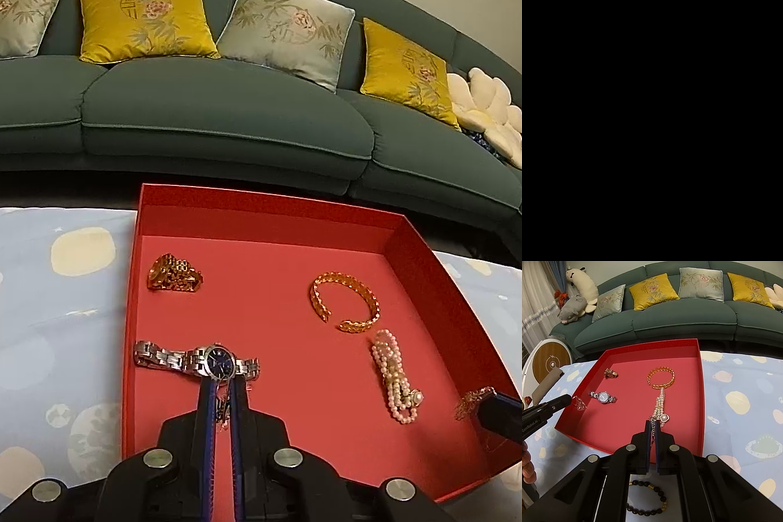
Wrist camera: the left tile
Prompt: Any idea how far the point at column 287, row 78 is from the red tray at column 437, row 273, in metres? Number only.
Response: 0.881

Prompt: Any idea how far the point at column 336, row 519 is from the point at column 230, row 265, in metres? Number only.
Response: 0.234

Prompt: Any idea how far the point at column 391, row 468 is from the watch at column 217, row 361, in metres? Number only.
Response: 0.125

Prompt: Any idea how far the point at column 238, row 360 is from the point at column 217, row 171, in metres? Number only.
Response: 0.696

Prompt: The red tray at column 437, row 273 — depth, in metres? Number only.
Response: 0.276

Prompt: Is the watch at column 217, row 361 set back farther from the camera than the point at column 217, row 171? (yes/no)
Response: No

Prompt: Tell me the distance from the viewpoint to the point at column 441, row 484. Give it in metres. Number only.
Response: 0.175

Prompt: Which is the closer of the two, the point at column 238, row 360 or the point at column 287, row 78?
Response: point at column 238, row 360

